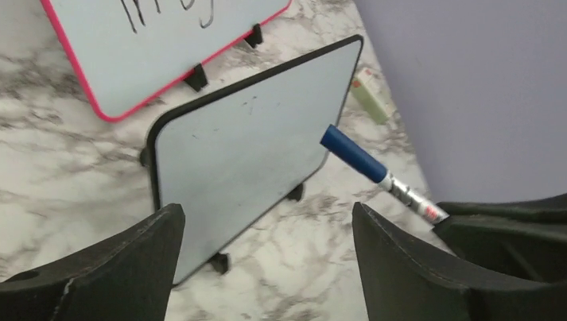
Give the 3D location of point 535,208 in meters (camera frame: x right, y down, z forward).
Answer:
(0.150, 0.029, 0.202)

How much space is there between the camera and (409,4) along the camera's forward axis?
2.607ft

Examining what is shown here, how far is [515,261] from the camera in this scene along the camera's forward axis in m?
0.19

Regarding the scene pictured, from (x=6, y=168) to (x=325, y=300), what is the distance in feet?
1.33

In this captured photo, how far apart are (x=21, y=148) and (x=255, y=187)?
0.767 ft

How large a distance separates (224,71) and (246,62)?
2.05 inches

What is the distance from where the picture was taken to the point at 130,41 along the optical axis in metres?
0.36

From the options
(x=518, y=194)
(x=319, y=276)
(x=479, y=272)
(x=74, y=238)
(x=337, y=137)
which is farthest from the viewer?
(x=518, y=194)

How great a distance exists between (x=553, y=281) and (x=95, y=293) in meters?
0.22

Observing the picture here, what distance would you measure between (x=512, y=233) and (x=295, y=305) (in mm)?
327

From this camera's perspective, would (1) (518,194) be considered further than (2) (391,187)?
Yes

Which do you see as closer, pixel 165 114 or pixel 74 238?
pixel 165 114

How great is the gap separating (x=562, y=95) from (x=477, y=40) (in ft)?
0.62

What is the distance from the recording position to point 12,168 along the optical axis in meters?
0.32

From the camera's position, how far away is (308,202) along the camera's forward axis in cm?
53.2

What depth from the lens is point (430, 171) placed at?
0.79m

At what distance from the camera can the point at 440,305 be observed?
6.5cm

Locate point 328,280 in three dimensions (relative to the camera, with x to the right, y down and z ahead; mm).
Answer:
(66, 175, 499)

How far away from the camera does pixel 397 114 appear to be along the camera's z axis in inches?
31.37

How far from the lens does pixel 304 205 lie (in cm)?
52.3

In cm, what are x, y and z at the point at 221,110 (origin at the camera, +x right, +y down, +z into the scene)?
(-4.7, -3.7, 26.1)

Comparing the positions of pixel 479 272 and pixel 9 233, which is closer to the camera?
pixel 479 272

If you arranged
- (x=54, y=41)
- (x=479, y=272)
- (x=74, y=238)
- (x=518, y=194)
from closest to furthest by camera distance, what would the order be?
(x=479, y=272) → (x=74, y=238) → (x=54, y=41) → (x=518, y=194)
